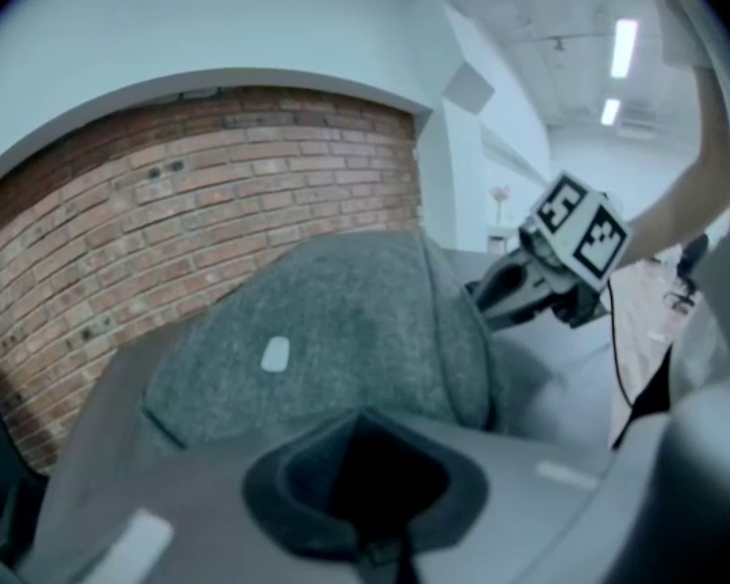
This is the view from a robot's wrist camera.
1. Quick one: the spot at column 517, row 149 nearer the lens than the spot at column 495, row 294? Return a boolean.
false
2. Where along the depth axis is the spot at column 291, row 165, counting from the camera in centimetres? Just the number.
61.6
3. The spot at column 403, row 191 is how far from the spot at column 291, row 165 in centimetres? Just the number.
56.3
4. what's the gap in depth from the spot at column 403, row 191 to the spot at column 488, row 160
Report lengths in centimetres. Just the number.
60.0
